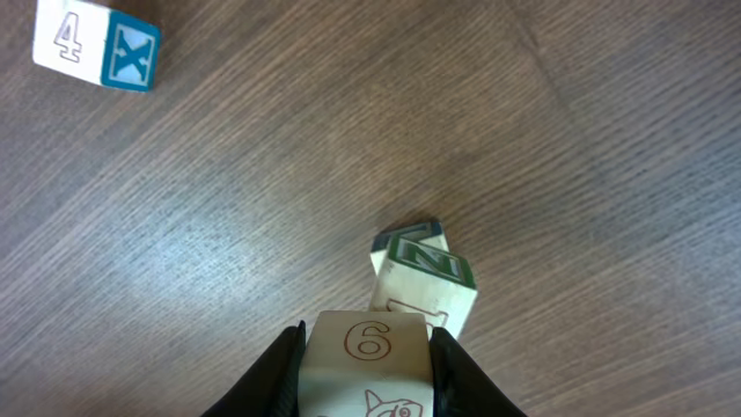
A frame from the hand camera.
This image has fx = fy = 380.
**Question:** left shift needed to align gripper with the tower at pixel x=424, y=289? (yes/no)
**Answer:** no

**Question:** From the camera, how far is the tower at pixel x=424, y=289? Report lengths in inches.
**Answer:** The tower at pixel x=424, y=289 sits about 4.6 inches away.

